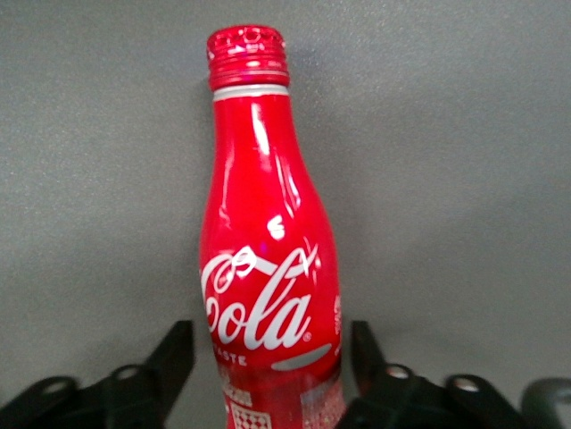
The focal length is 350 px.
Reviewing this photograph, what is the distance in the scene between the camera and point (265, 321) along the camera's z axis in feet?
0.353

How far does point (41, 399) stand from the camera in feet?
0.301

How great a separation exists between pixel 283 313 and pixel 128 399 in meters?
0.047

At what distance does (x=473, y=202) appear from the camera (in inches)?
6.16

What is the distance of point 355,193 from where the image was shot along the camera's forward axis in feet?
0.501

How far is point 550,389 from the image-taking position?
0.571ft

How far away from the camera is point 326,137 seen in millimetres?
148

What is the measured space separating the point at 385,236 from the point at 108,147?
0.415 feet

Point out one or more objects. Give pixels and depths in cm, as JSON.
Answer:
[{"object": "slim red coke bottle", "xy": [266, 260], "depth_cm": 10.6}]

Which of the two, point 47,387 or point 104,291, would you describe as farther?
point 104,291

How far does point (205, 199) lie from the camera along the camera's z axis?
14.9cm

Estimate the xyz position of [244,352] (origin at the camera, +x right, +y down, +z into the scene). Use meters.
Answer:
(-0.015, 0.045, 0.111)

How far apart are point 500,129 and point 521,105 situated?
0.53 inches

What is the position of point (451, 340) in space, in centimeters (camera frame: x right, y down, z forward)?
(8.0, 6.2, 16.8)

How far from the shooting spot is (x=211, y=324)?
0.119 metres

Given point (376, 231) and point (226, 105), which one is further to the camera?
point (376, 231)

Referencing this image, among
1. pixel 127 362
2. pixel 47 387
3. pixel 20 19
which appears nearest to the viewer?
pixel 47 387

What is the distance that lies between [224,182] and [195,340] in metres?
0.088
